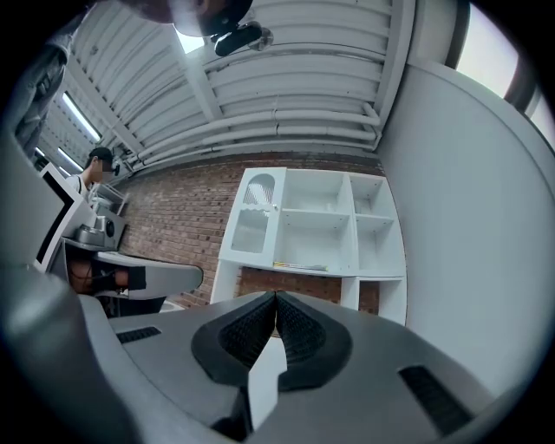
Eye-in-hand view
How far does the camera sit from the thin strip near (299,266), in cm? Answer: 59.2 centimetres
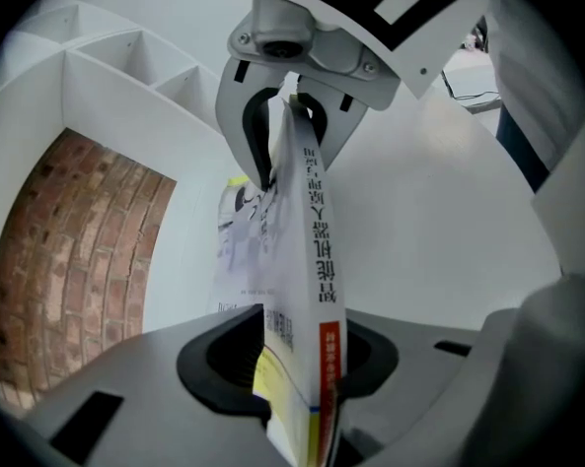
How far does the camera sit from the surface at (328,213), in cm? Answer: 7.6 centimetres
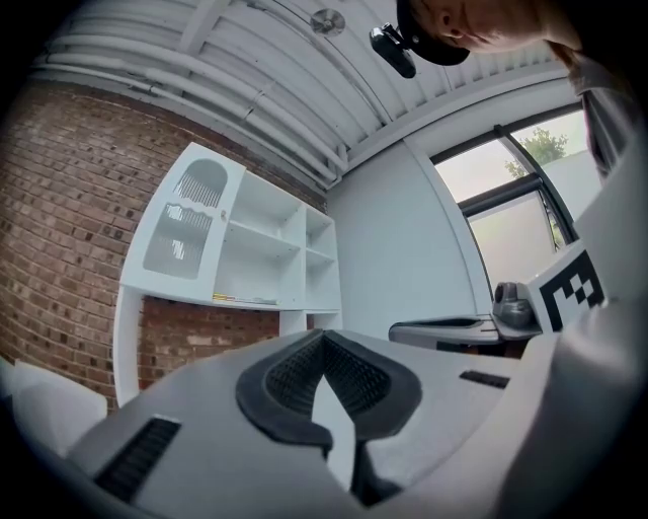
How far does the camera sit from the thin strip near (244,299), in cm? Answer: 51.6 centimetres
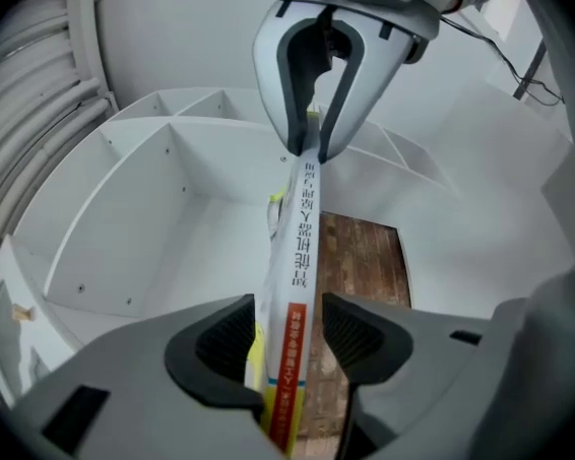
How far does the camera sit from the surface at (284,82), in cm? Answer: 7.2 centimetres
